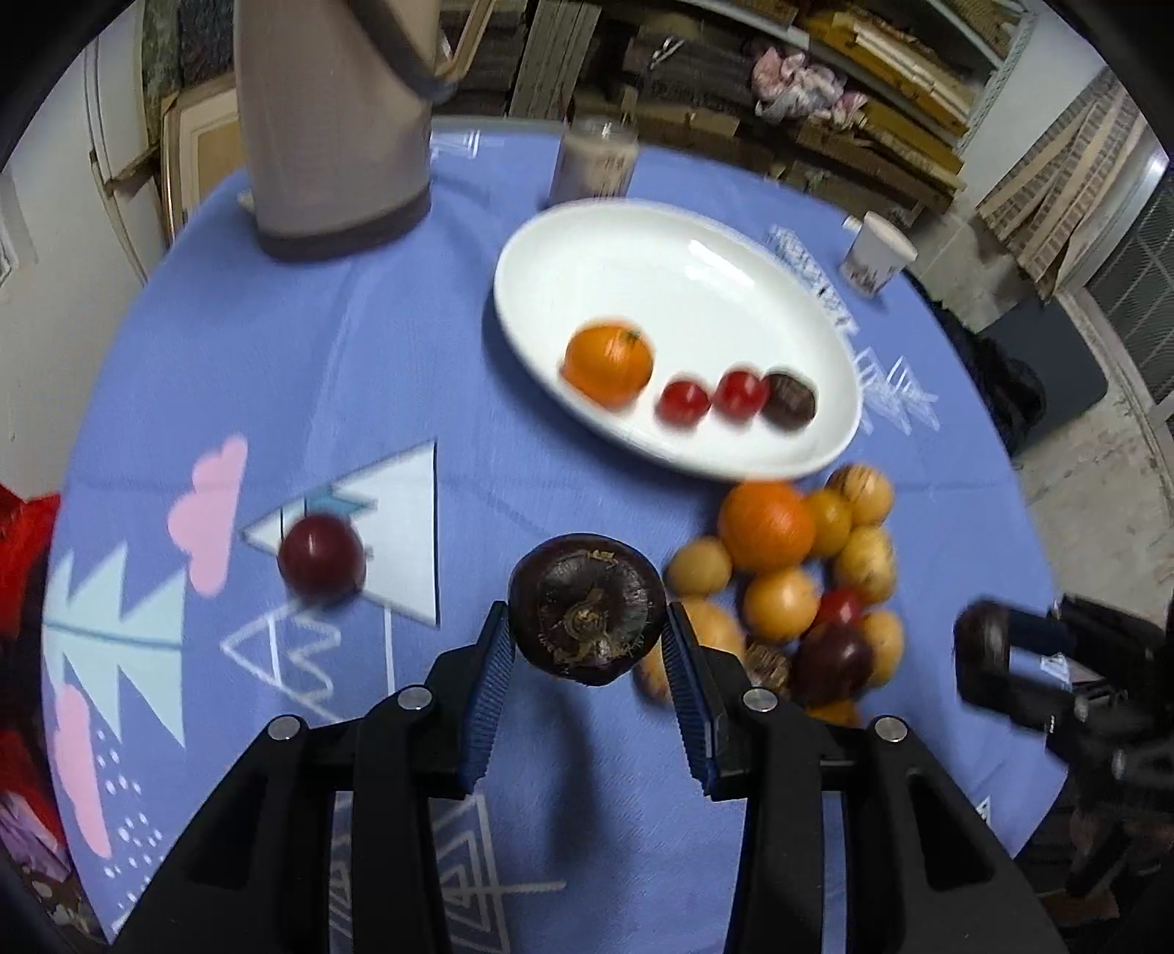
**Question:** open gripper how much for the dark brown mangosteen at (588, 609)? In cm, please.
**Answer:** Probably around 4.1 cm.

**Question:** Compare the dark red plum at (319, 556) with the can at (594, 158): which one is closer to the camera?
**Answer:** I'd say the dark red plum.

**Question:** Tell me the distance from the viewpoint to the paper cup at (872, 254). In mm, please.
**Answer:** The camera is 370 mm from the paper cup at (872, 254).

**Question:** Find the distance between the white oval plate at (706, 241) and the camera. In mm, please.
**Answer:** Its depth is about 332 mm.

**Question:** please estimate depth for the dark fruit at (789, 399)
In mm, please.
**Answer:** About 255 mm.

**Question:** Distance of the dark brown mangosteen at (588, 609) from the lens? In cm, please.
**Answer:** I'd estimate 11.0 cm.

